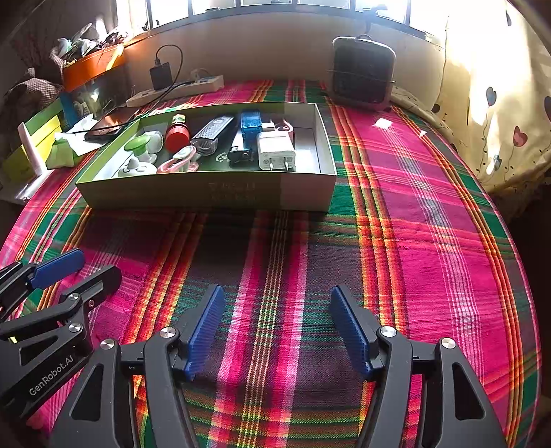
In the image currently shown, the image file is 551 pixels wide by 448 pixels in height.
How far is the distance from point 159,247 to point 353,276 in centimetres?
13.7

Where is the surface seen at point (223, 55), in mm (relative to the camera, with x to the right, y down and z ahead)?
(-136, -447, 444)

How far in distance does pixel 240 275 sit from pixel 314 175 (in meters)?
0.080

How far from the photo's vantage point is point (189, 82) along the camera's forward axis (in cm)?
40.0

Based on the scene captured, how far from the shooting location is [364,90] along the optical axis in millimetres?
305

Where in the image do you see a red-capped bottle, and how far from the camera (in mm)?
(177, 135), 207 mm

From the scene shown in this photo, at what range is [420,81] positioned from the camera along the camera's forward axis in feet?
1.263

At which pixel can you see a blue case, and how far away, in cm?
(251, 125), 20.9 cm

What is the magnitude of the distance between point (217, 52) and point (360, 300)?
0.628 metres

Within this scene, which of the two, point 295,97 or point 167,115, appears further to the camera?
point 295,97

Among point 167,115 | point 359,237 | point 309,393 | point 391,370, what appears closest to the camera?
point 391,370

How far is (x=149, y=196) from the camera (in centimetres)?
16.1

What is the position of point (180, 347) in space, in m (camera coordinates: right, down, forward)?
(-0.035, 0.044, 0.065)

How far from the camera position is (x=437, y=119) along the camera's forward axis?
341 millimetres

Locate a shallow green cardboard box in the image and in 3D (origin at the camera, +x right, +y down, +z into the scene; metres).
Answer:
(206, 194), at (-0.052, -0.022, 0.158)

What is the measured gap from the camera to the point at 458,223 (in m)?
0.159

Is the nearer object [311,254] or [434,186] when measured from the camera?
[311,254]

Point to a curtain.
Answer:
[509,112]

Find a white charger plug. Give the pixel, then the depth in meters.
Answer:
[276,149], 0.186 meters

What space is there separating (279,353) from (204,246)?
0.087m

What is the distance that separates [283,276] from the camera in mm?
132

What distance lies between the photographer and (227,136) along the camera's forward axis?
0.242 metres
